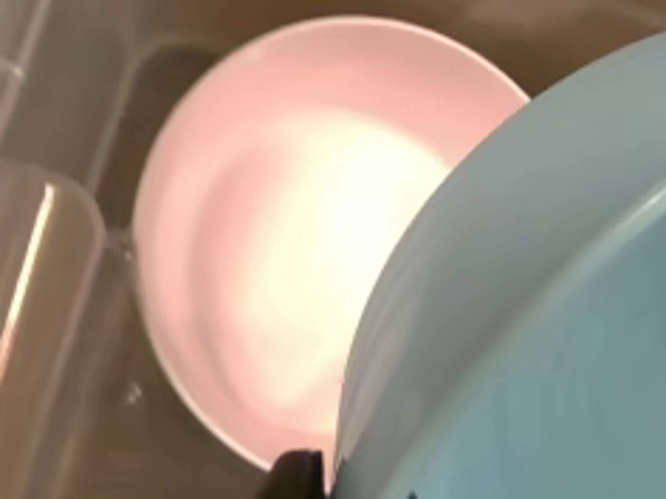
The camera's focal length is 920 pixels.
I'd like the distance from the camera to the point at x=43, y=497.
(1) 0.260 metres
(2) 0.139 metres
1

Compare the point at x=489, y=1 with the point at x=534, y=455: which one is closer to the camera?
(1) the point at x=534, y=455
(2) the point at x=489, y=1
1

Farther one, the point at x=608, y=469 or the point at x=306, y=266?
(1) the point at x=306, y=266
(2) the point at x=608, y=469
1

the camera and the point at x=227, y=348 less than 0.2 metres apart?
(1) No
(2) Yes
1

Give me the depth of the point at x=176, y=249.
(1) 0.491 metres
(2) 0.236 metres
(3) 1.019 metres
2

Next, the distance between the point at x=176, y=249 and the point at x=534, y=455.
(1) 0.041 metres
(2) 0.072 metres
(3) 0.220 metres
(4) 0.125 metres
4

